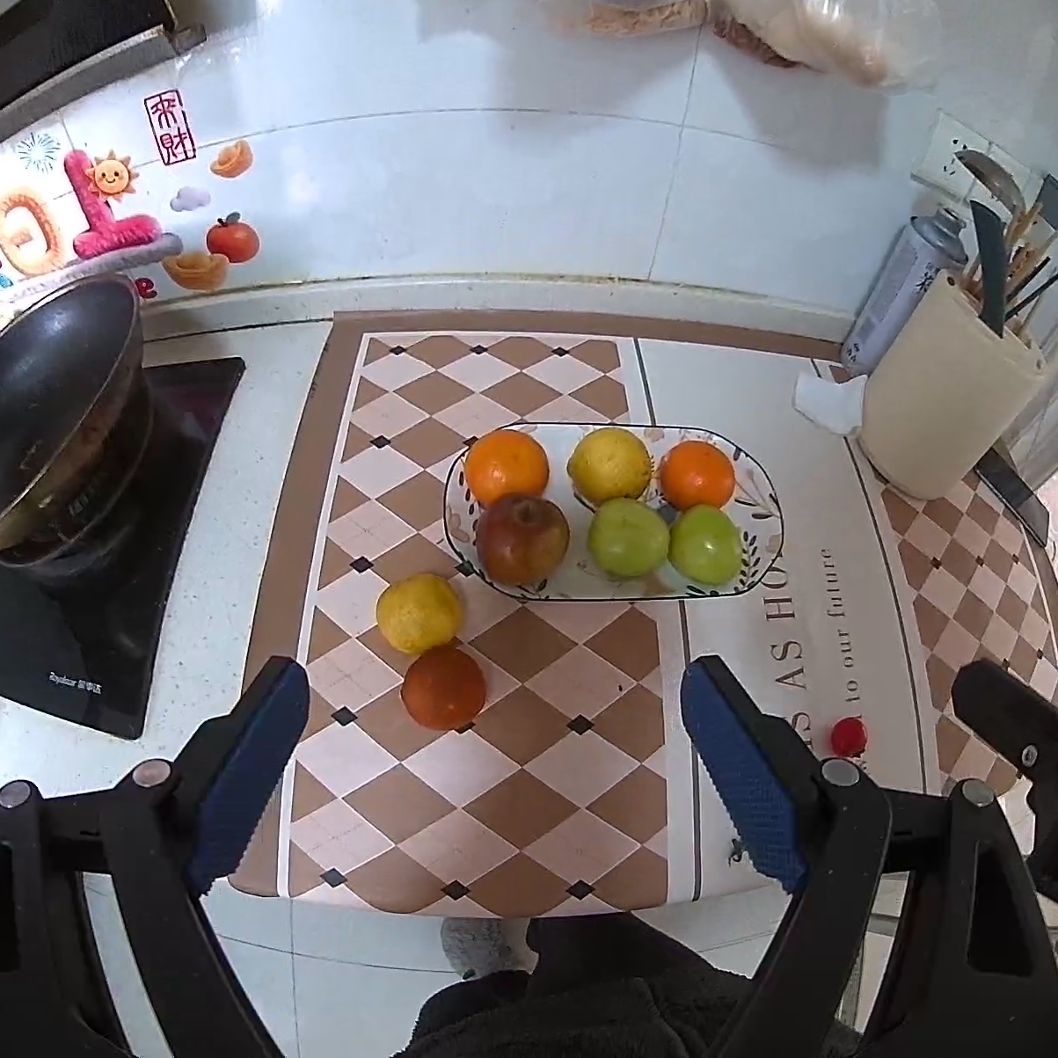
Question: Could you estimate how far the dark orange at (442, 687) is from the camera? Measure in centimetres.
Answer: ~32.3 centimetres

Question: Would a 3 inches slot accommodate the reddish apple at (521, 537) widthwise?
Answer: yes

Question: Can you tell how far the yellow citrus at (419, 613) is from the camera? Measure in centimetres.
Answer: ~34.6 centimetres

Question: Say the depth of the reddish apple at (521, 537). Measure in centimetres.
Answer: ~35.7 centimetres

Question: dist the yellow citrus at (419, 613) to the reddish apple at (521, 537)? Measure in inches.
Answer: ~3.3 inches

